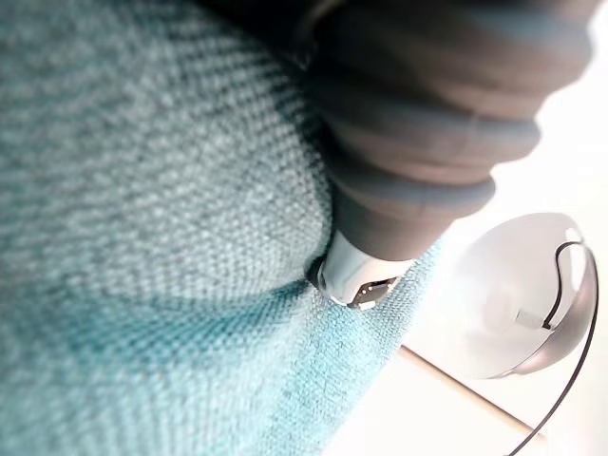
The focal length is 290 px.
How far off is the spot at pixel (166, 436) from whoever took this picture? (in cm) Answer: ~6.6 cm.
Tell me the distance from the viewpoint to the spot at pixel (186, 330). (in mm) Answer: ~69 mm.
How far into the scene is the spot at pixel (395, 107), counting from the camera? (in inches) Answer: ~2.2 in.
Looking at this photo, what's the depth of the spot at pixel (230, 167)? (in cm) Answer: ~6.1 cm.
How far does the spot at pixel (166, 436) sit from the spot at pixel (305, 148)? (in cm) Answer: ~7.3 cm.
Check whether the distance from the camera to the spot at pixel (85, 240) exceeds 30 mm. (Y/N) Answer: Y.
